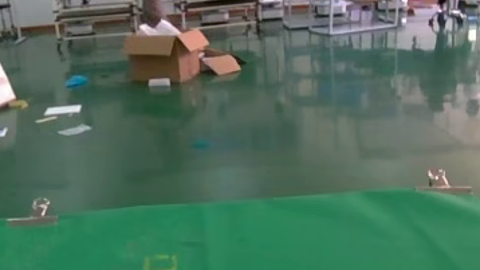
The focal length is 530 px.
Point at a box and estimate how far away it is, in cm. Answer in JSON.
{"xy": [156, 58], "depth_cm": 437.0}
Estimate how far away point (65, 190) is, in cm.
275.1
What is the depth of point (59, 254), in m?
0.672
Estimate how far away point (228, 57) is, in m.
4.871
